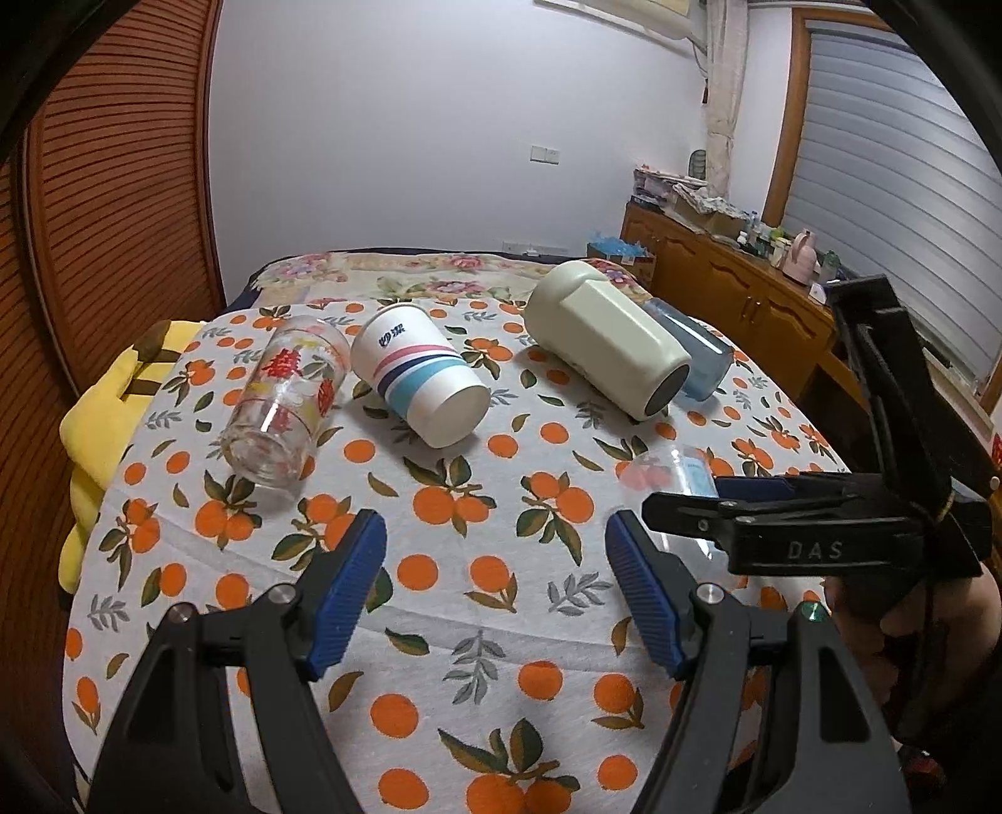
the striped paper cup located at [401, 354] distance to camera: 231 mm.
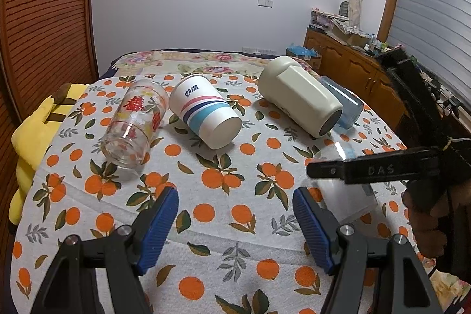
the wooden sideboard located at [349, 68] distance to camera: 1515 mm.
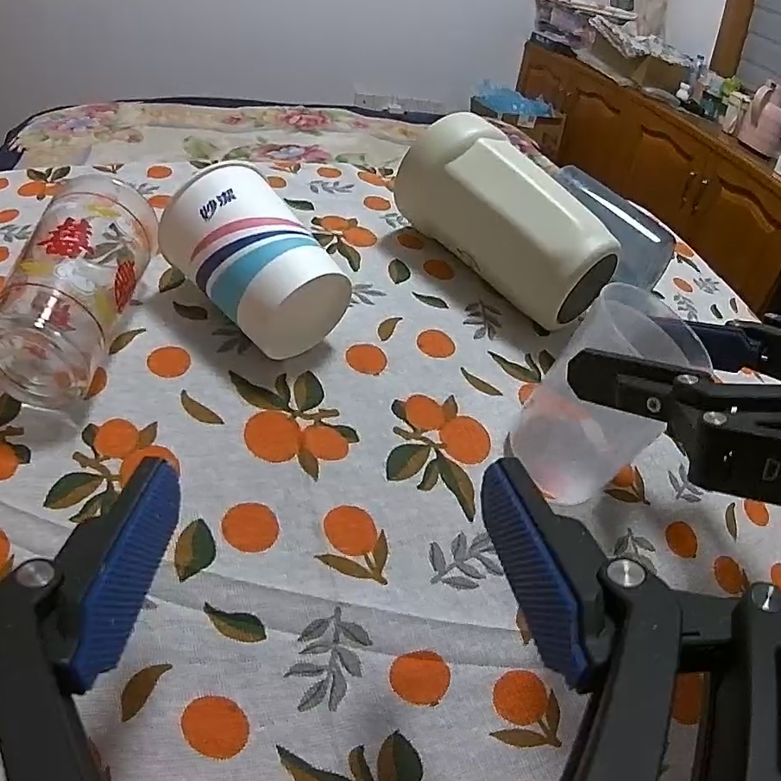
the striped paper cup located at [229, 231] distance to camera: 234 mm.
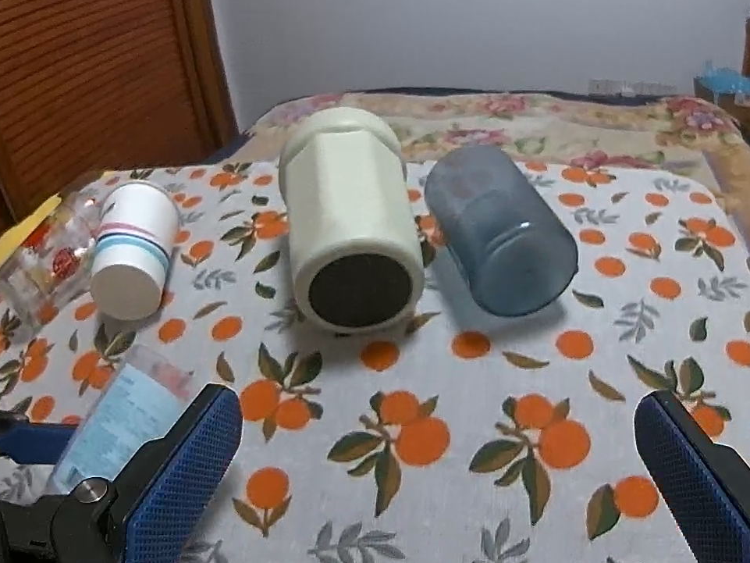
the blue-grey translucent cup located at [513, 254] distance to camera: 239 mm.
